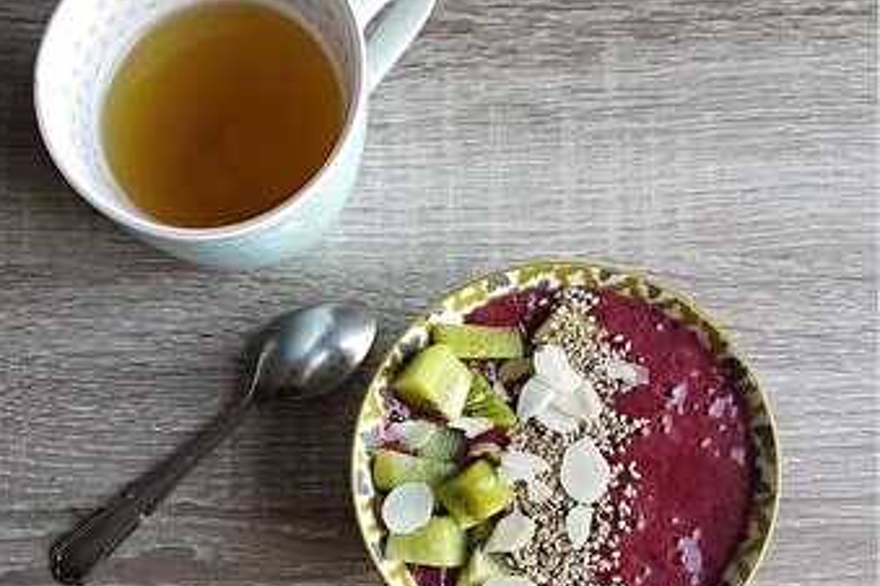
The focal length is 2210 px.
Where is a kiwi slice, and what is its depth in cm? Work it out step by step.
Location: (478, 340)
Edge pixels: (434, 333), (523, 346)
Size in pixels = sqrt((523 - 434)^2 + (346 - 333)^2) = 90 px
Physical size: about 2.7 cm
Depth = focal length * physical size / size in pixels = 2210 * 2.7 / 90 = 66.3 cm
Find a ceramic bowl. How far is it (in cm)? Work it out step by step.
Location: (738, 561)
Edge pixels: (354, 483), (774, 462)
Size in pixels = sqrt((774 - 354)^2 + (483 - 462)^2) = 421 px
Physical size: about 12.6 cm
Depth = focal length * physical size / size in pixels = 2210 * 12.6 / 421 = 66.1 cm
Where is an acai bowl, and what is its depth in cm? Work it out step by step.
Location: (567, 470)
Edge pixels: (354, 434), (774, 506)
Size in pixels = sqrt((774 - 354)^2 + (506 - 434)^2) = 426 px
Physical size: about 12.9 cm
Depth = focal length * physical size / size in pixels = 2210 * 12.9 / 426 = 66.9 cm
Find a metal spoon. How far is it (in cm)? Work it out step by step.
Location: (276, 377)
Edge pixels: (53, 574), (364, 309)
Size in pixels = sqrt((364 - 53)^2 + (574 - 309)^2) = 409 px
Physical size: about 12.7 cm
Depth = focal length * physical size / size in pixels = 2210 * 12.7 / 409 = 68.6 cm
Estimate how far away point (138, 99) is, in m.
0.67
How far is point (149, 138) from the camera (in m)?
0.67
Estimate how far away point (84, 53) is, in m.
0.65
